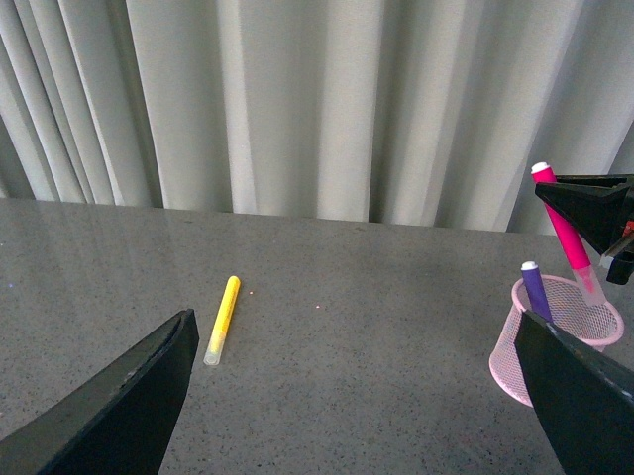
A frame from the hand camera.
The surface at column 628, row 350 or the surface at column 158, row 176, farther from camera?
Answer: surface at column 158, row 176
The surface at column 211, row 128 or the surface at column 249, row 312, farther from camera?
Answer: surface at column 211, row 128
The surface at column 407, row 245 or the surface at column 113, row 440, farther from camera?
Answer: surface at column 407, row 245
